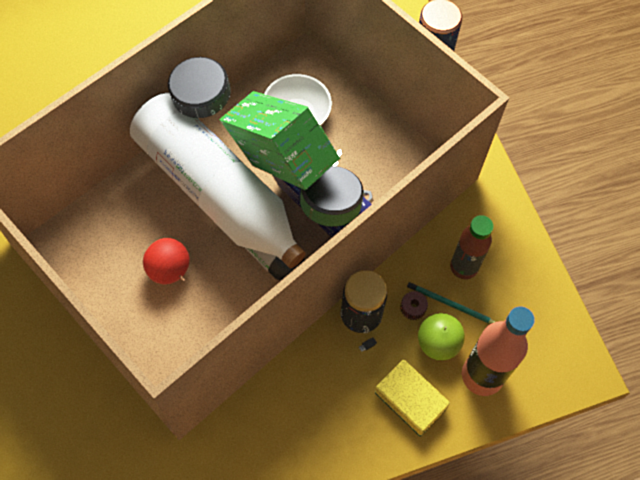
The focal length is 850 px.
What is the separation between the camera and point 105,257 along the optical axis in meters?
1.257

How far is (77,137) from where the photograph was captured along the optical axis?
1190mm

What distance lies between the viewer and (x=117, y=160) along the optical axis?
130.4 centimetres

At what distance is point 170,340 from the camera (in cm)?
120.5

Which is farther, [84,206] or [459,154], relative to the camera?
[84,206]

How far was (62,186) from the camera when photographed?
1.247 metres

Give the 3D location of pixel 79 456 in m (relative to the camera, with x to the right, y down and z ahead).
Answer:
(-0.321, 0.289, 1.136)

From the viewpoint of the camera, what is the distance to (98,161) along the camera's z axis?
1.269 metres

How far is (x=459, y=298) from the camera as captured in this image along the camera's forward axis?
1.245 meters

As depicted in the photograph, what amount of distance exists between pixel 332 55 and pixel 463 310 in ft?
1.603

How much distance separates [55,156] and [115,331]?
260mm

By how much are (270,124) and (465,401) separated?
466mm

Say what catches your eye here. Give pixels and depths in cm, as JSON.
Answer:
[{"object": "can", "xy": [333, 198], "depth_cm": 113.7}, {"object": "gear", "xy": [411, 310], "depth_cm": 121.5}]

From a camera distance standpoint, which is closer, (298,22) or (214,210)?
(214,210)

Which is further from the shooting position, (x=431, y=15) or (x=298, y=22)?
(x=298, y=22)

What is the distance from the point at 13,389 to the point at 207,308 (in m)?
0.287

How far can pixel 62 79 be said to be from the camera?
1395 mm

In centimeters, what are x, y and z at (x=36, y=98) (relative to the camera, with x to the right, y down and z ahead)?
(-46.0, -22.9, 137.8)
